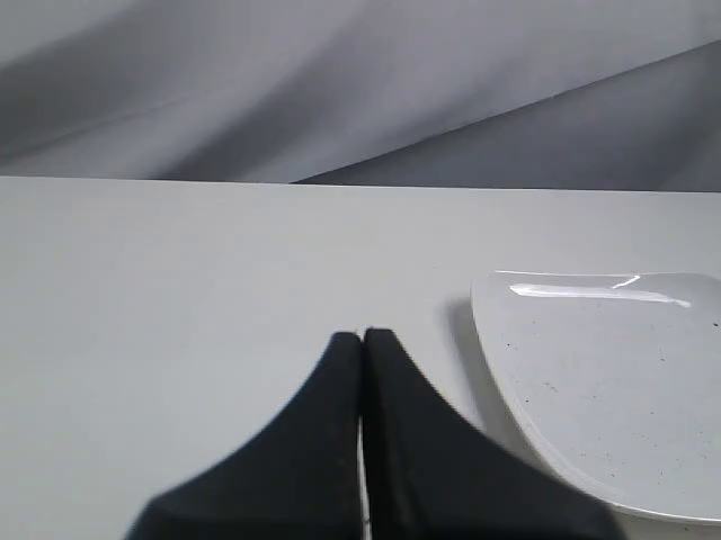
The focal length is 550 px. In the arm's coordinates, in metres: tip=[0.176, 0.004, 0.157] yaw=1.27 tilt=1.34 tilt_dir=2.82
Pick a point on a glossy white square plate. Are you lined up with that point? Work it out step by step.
Glossy white square plate: at (506, 361)
Going straight down, the gripper lands: below the image
Offset right in the image ~ 0.118 m
Offset up in the image ~ 0.205 m
Image right, in the arm's axes = (cos(yaw), sin(yaw)) = (cos(1.27), sin(1.27)) = (0.296, 0.955)
Image up, in the arm's axes = (-sin(yaw), cos(yaw)) = (-0.955, 0.296)
Move = offset right * image right + offset up * image up = 0.118 * (0.296, 0.955) + 0.205 * (-0.955, 0.296) = (-0.161, 0.173) m
Target = tip + move = (0.176, 0.004) + (-0.161, 0.173) = (0.015, 0.177) m
Length of the move = sqrt((-0.161)**2 + 0.173**2) = 0.236 m
Lined up (within 0.02 m)? 0.236 >= 0.02, so no
